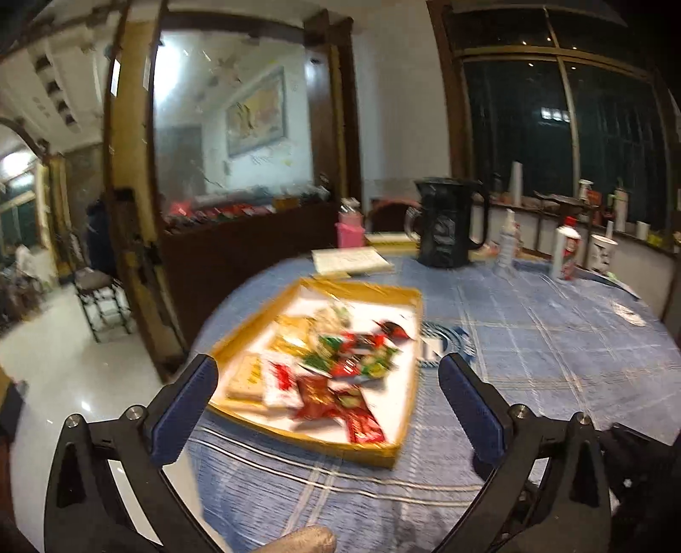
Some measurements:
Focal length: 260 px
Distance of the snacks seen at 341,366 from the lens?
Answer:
roughly 0.302 m
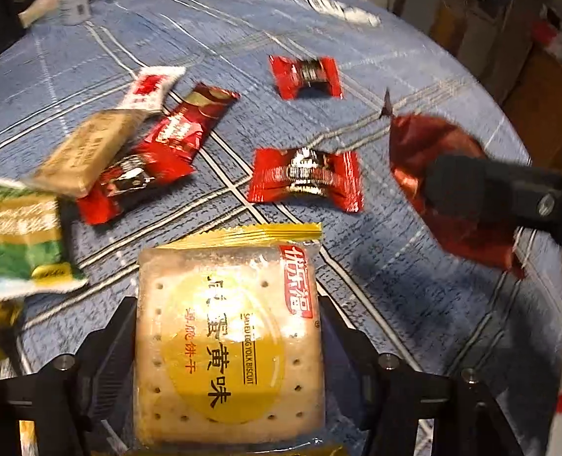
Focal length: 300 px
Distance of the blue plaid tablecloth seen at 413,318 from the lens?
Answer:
roughly 0.142 m
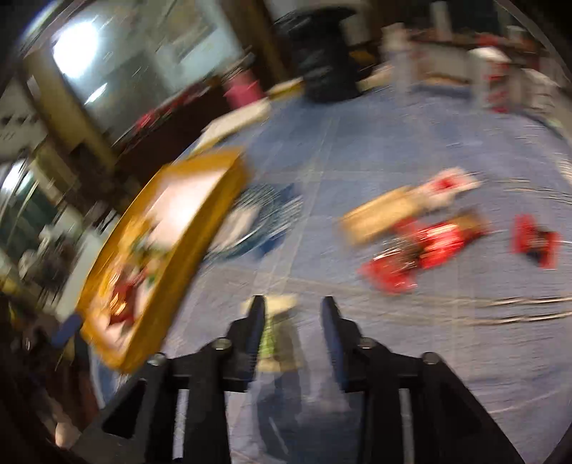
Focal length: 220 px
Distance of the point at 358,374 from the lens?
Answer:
roughly 0.066 m
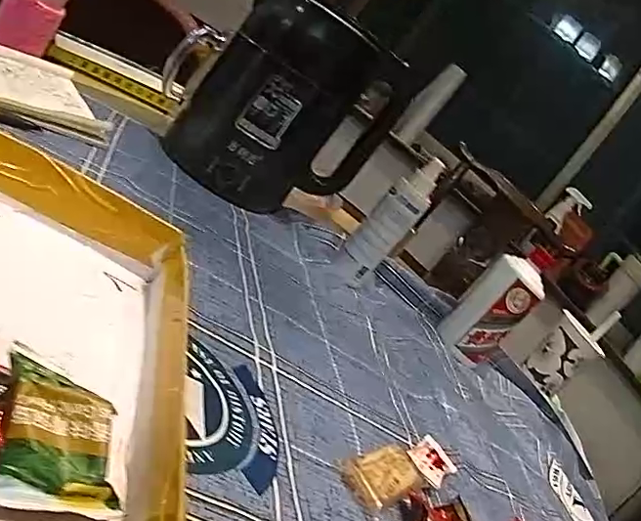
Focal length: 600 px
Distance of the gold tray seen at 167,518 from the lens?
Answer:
roughly 0.189 m
